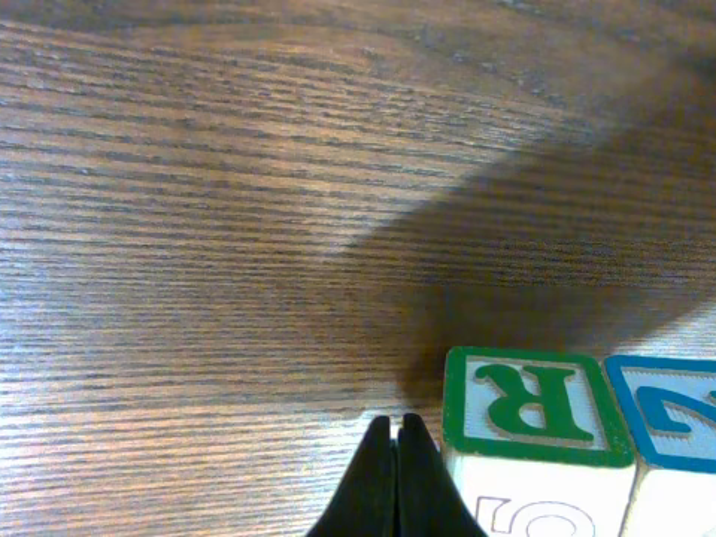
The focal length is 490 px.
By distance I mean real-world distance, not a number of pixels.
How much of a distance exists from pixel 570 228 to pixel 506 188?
0.059 ft

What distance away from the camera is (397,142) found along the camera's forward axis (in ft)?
0.268

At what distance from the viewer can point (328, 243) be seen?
0.086 meters

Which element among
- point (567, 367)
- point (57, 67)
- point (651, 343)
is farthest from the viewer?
point (651, 343)

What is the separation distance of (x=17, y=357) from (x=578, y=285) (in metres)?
0.105

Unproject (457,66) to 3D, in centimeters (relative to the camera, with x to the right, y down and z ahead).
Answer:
(1.6, -3.3, 7.8)

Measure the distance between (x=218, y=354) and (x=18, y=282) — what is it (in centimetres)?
3.2

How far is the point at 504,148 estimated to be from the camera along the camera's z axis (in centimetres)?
8.6

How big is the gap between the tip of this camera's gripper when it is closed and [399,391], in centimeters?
1.1

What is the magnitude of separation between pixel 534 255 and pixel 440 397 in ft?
0.121

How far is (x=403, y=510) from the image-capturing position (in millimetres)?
64

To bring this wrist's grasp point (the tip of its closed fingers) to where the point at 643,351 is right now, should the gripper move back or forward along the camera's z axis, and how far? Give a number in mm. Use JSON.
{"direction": "forward", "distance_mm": 18}

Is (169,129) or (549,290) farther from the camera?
(549,290)

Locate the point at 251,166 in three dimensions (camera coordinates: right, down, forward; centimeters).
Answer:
(-1.7, -1.6, 7.9)

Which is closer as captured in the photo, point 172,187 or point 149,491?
point 172,187

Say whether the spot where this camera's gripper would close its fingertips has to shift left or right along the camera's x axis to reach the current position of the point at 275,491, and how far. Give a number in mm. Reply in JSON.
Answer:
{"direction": "left", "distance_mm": 26}

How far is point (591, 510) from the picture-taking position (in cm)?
7.4

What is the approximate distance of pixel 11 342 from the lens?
8.3 cm

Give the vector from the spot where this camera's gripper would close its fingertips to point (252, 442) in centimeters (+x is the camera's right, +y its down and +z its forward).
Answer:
(-2.9, 0.1, 0.5)

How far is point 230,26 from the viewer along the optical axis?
0.071 m

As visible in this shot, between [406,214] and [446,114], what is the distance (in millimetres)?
19

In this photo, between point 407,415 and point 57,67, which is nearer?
point 57,67

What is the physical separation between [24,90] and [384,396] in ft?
0.259

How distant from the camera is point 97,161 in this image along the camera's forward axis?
0.075m

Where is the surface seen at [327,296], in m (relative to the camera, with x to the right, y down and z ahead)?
(-0.005, 0.005, 0.091)

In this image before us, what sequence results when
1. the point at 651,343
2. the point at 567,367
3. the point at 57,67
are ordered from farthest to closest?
the point at 651,343 → the point at 567,367 → the point at 57,67

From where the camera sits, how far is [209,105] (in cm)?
7.4
